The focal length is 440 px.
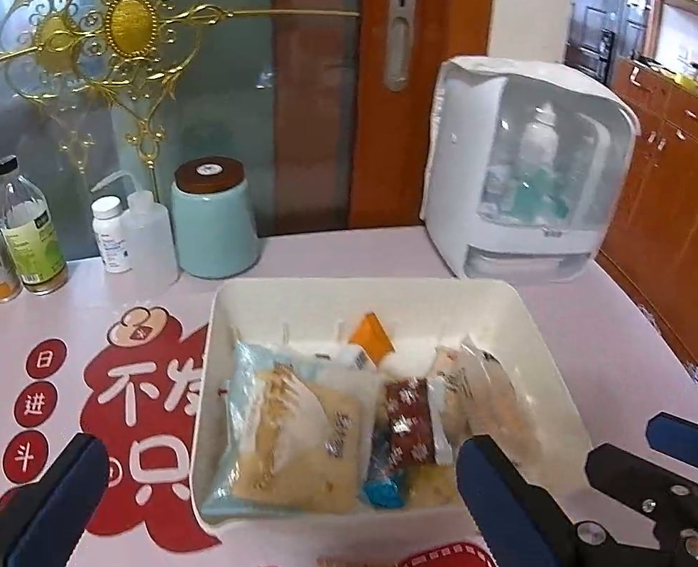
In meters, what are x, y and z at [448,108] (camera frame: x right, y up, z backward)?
(0.132, 0.222, -0.518)

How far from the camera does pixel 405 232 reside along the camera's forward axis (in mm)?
678

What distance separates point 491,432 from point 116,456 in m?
0.330

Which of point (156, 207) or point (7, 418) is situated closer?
point (7, 418)

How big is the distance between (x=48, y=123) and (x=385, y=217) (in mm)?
531

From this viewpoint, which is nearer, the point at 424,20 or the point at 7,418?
the point at 7,418

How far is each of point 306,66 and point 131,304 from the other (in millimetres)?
391

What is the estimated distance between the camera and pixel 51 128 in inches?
18.53

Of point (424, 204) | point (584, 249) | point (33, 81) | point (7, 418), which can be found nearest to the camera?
point (7, 418)

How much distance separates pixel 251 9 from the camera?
1.535 ft

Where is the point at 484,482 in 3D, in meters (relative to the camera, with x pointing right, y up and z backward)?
(0.034, -0.047, -0.095)

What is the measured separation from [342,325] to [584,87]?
16.63 inches

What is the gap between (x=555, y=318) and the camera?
557mm

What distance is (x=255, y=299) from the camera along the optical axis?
42.8cm

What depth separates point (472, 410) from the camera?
0.352m

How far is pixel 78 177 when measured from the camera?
1.734ft

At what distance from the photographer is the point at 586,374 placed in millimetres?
481

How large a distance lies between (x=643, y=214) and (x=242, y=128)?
1.921m

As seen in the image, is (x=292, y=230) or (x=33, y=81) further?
(x=292, y=230)

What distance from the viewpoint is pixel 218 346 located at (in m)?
0.377

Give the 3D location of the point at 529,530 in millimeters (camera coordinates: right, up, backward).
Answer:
(38, -47, -72)

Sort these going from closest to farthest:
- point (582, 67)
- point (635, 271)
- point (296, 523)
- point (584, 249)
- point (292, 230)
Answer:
point (296, 523)
point (584, 249)
point (292, 230)
point (635, 271)
point (582, 67)

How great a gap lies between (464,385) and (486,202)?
0.762 feet
